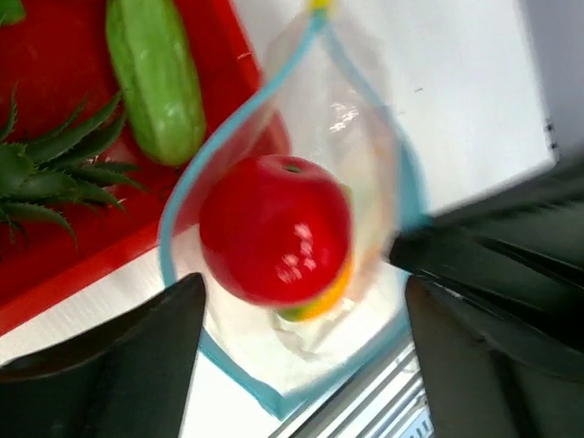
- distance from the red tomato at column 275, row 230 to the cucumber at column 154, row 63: 16.4 centimetres
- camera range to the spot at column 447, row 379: 10.4 centimetres
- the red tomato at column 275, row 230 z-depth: 15.4 centimetres
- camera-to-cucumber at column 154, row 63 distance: 26.1 centimetres
